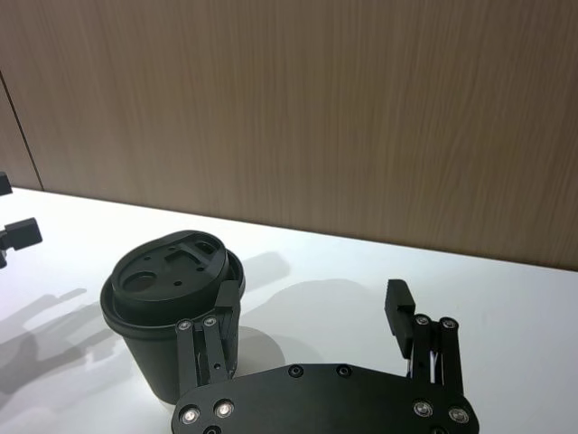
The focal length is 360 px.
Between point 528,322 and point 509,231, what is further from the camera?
point 509,231

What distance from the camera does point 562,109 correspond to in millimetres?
311

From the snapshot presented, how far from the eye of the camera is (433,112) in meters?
0.347

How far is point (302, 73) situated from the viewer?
14.55 inches

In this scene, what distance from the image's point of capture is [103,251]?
17.05 inches

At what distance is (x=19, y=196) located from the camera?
0.580 m

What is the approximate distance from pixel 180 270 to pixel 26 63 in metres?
0.462

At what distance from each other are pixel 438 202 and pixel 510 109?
0.113 meters

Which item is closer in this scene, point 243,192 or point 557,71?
point 557,71

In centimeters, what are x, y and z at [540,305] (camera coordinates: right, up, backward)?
(24.0, -8.5, -33.8)

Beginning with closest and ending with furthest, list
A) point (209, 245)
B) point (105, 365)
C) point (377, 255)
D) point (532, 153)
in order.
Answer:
point (209, 245) < point (105, 365) < point (532, 153) < point (377, 255)

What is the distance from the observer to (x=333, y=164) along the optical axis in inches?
16.10

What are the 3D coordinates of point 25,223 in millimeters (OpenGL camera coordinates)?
(-188, -5, -249)

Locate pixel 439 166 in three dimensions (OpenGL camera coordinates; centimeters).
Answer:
(15.6, 5.3, -37.1)

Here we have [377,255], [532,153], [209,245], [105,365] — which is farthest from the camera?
[377,255]

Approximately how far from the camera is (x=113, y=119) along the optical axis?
48.1 centimetres

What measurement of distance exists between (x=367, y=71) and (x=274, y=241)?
221 millimetres

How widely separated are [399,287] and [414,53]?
0.255 m

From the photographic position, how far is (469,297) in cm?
34.9

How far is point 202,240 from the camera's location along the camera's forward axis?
244 mm

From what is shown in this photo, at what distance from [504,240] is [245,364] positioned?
306mm

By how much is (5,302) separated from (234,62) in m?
0.341

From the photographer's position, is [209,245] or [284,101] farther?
[284,101]
